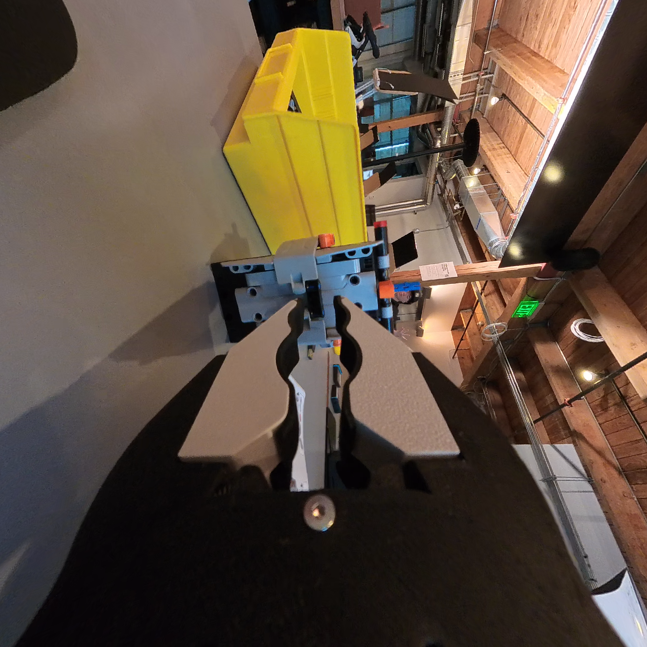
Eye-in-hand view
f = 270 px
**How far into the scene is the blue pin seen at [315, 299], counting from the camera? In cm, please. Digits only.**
15.9

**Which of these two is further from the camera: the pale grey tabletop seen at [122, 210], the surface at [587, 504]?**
surface at [587, 504]

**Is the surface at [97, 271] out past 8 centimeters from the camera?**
yes

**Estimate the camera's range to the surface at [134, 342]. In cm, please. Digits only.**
11.6

